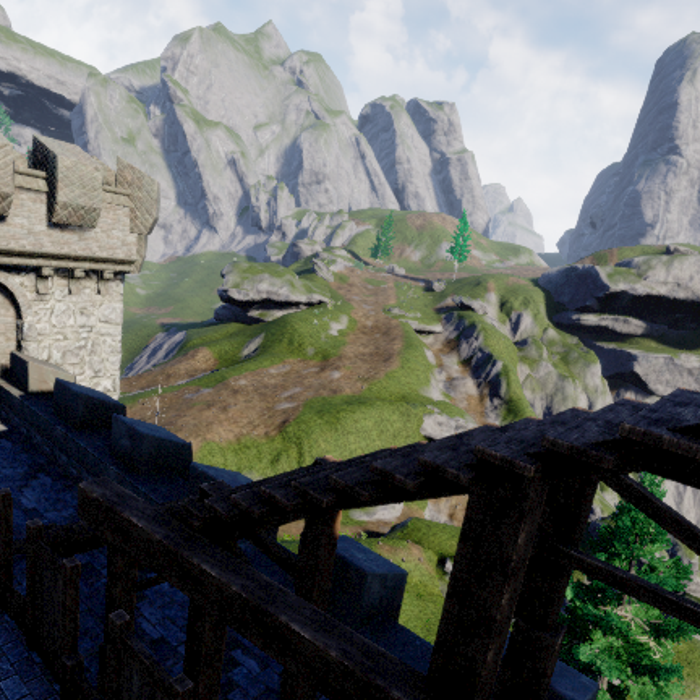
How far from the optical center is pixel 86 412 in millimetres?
12866

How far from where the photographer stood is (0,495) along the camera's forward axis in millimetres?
6428

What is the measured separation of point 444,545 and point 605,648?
15.6m

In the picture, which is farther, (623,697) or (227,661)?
(623,697)

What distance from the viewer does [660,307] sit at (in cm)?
6893

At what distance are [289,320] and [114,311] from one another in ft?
129

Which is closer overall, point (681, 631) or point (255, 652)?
point (255, 652)

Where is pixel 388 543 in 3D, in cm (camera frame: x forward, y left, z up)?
(2849, -216, -1103)

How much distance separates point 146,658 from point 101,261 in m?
15.3

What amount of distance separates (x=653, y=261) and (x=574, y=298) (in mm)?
11014

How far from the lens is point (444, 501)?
1623 inches

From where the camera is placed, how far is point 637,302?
68.8 meters

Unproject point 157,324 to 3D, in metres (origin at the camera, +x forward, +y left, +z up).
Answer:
(77.11, 27.94, 3.36)

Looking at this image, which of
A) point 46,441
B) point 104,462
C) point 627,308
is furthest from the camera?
point 627,308

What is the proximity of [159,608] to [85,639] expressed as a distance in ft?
3.92

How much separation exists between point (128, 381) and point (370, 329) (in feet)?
86.9

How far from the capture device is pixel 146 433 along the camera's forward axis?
10841mm

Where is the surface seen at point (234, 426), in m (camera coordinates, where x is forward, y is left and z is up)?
(39.43, 8.81, -5.99)

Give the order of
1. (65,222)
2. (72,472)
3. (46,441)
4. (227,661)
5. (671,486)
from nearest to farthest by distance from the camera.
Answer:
(227,661) → (72,472) → (46,441) → (65,222) → (671,486)

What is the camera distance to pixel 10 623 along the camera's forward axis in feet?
21.5

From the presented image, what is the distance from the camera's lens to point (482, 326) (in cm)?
6266

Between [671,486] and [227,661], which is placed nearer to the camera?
[227,661]

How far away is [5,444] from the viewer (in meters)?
13.8
